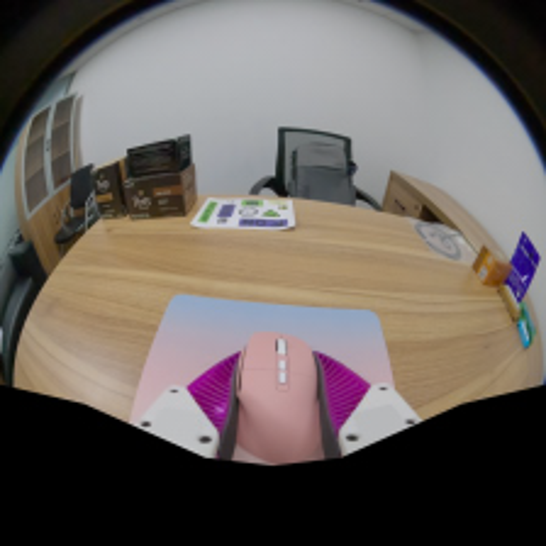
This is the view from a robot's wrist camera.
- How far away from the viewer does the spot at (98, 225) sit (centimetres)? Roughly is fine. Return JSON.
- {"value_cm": 40}
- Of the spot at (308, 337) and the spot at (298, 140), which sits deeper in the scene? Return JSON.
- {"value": "spot at (298, 140)"}
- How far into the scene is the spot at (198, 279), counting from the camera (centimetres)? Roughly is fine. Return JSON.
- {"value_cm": 28}
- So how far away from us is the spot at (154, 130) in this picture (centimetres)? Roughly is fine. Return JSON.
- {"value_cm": 121}
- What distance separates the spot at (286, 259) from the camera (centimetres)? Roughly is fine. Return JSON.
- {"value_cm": 33}
